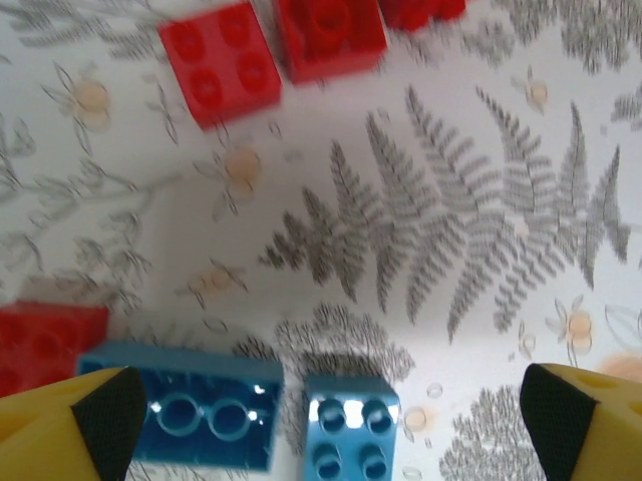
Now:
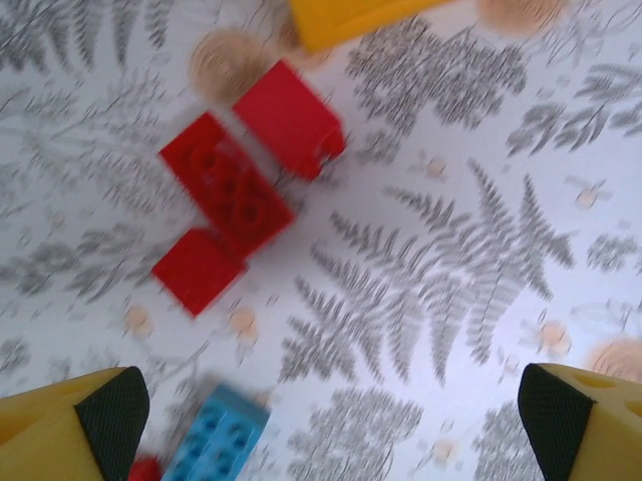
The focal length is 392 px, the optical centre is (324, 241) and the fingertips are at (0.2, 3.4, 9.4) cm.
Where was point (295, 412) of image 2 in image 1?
[262, 311]
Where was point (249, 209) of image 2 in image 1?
[328, 16]
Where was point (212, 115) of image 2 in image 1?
out of view
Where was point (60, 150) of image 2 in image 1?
out of view
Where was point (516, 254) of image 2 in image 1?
[577, 224]
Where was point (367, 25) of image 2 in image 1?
out of view
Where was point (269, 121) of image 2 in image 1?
out of view
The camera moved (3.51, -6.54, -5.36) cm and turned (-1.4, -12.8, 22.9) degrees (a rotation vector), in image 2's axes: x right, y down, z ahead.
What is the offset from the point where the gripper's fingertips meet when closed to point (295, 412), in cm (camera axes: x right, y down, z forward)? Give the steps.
In image 1: (262, 311)
Lens distortion: small
Corrected for the turn = (262, 311) rotated by (1.4, 12.8, -22.9) degrees = (378, 302)
Shift in y = 302 - 412 = -110 px
Pixels from centre = 302 - 241 = 61 px
Depth = (focal length * move down - pixels from centre * move ahead) / shift = (392 * (-6.54) - 61 * (-5.36)) / (-110) = (-2563.68 - (-326.96)) / (-110) = -2236.72 / (-110) = 20.3 cm
Right of the camera = (x - centre x) * depth / focal length = (295 - 324) * 20.3 / 392 = -1.5 cm
Down from the camera = (y - centre y) * depth / focal length = (412 - 241) * 20.3 / 392 = 8.9 cm
Offset = (right, down, depth) - fingertips = (-1.5, 8.9, 20.3) - (0.2, 3.4, 9.4) = (-1.7, 5.5, 10.9) cm
Would closing now pinch that exact spot? no
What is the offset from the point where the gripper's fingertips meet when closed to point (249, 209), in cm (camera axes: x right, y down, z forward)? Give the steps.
In image 1: (328, 16)
Lens distortion: small
Corrected for the turn = (328, 16) rotated by (1.4, 12.8, -22.9) degrees = (323, 2)
Shift in y = 2 - 209 = -207 px
Pixels from centre = 2 - 241 = -239 px
Depth = (focal length * move down - pixels from centre * move ahead) / shift = (392 * (-6.54) - (-239) * (-5.36)) / (-207) = (-2563.68 - 1281.04) / (-207) = -3844.72 / (-207) = 18.6 cm
Right of the camera = (x - centre x) * depth / focal length = (249 - 324) * 18.6 / 392 = -3.6 cm
Down from the camera = (y - centre y) * depth / focal length = (209 - 241) * 18.6 / 392 = -1.5 cm
Offset = (right, down, depth) - fingertips = (-3.6, -1.5, 18.6) - (0.2, 3.4, 9.4) = (-3.8, -4.9, 9.2) cm
Would closing now pinch that exact spot? no
